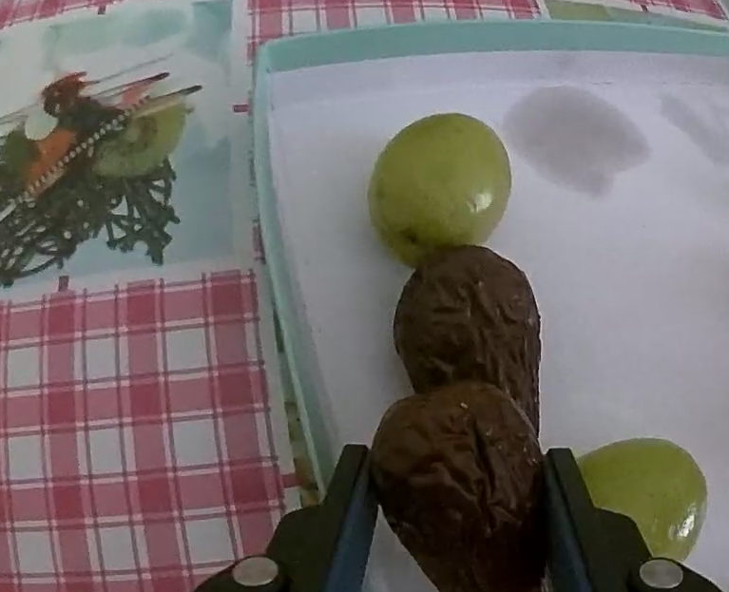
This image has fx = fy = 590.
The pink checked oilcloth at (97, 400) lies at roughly fifteen centimetres from the camera.
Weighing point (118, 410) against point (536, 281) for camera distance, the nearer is point (118, 410).
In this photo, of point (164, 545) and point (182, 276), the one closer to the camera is point (164, 545).
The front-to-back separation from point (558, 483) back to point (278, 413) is six centimetres.
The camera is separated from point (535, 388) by fourteen centimetres.
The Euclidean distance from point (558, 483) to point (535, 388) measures four centimetres.
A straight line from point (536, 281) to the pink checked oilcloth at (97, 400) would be fourteen centimetres long.
